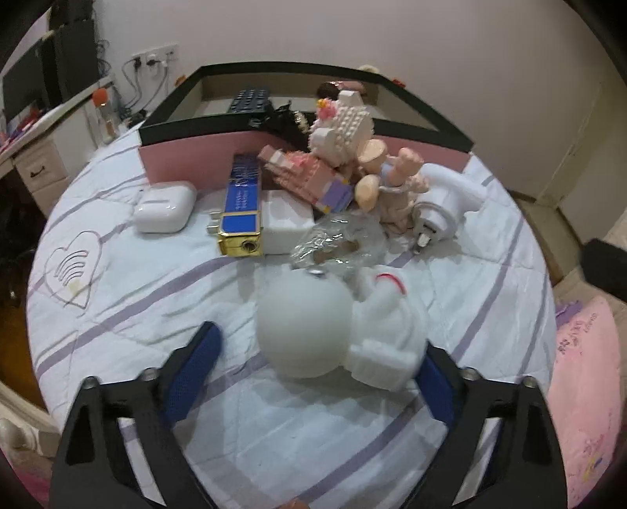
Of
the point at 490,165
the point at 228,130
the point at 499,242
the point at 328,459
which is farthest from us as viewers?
the point at 490,165

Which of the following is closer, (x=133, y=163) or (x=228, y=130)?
(x=228, y=130)

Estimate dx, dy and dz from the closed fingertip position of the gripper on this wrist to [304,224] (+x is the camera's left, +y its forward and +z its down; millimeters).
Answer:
(1, 3, -53)

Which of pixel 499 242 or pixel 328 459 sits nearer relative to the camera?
pixel 328 459

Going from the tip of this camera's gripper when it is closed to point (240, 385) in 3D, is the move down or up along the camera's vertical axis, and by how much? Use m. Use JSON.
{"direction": "down", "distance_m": 0.023}

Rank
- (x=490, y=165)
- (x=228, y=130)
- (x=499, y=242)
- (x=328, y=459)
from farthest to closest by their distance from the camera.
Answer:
(x=490, y=165)
(x=499, y=242)
(x=228, y=130)
(x=328, y=459)

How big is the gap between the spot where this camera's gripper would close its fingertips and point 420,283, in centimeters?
7.5

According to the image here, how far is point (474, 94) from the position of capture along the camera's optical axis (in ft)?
3.19

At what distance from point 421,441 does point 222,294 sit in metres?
0.13

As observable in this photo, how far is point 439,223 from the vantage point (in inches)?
5.63

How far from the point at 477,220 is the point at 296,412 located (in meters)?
0.22

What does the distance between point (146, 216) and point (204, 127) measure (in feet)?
0.23

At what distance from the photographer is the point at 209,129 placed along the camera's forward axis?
13.3 centimetres

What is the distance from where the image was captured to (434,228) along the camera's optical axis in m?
0.15

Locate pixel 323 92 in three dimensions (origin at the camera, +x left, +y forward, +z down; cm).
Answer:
(-2.0, 25.2, -20.6)

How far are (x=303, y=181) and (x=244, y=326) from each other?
0.08m

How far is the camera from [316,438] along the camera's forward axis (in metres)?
0.09

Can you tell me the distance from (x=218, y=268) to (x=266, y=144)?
8.9 cm

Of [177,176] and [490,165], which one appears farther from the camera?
[490,165]

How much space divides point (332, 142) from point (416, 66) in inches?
52.18

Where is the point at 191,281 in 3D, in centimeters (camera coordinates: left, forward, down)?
(6.4, 12.2, 1.3)

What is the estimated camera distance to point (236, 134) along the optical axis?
140mm

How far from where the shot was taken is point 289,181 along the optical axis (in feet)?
0.43

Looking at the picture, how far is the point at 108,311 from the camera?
3.99 inches

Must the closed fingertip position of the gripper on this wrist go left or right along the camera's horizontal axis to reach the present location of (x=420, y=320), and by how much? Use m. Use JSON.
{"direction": "right", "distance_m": 0.046}

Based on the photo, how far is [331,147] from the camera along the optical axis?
11.7cm

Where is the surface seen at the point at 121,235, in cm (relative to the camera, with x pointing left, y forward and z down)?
(13.0, 13.2, -1.5)
